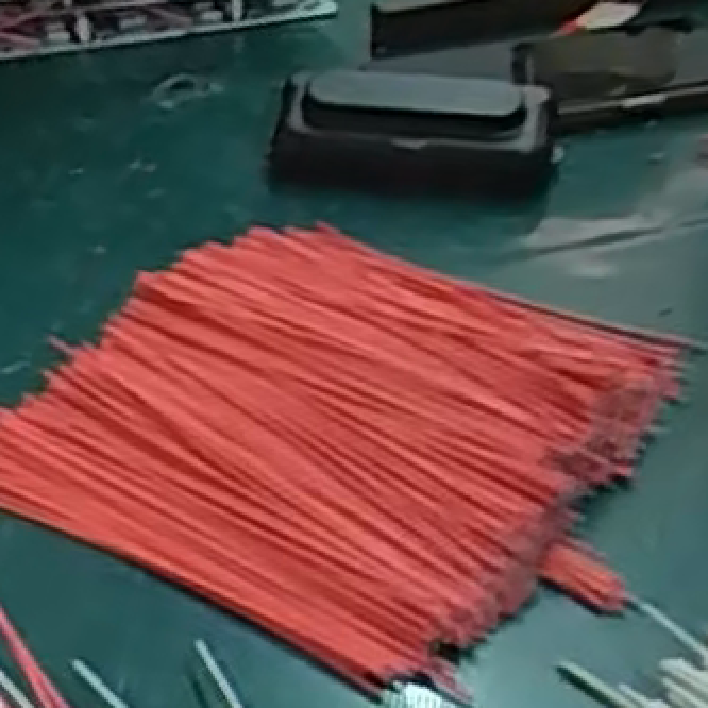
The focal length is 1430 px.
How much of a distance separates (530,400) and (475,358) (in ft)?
0.073

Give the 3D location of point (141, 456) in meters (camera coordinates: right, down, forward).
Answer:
(-0.059, 0.028, 0.400)

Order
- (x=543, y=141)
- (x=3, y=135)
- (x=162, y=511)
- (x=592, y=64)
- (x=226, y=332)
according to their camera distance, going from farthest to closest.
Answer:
(x=592, y=64)
(x=3, y=135)
(x=543, y=141)
(x=226, y=332)
(x=162, y=511)

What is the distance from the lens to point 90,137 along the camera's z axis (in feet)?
1.933

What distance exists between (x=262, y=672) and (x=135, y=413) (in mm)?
99

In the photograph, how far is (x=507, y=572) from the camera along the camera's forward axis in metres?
0.361

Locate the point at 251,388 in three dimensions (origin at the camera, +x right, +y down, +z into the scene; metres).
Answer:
(-0.029, 0.010, 0.414)

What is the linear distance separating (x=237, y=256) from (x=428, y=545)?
0.139 m

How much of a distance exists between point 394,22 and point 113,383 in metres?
0.293

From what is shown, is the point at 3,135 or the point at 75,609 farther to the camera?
the point at 3,135

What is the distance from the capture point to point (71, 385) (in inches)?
16.60

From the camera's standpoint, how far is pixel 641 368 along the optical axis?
0.429m

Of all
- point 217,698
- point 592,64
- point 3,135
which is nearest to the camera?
point 217,698

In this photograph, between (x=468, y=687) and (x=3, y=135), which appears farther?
(x=3, y=135)

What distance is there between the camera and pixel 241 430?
404 mm

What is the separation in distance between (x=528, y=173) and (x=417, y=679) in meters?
0.243

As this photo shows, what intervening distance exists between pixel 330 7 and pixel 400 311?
30.1 centimetres

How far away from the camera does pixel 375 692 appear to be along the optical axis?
33.9 centimetres

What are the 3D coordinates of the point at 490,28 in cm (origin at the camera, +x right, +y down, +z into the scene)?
(6.3, -15.0, 65.8)

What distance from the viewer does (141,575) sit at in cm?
36.9

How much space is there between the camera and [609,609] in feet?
1.200

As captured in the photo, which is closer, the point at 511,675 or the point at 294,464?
the point at 511,675

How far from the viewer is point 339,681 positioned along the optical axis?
341 millimetres
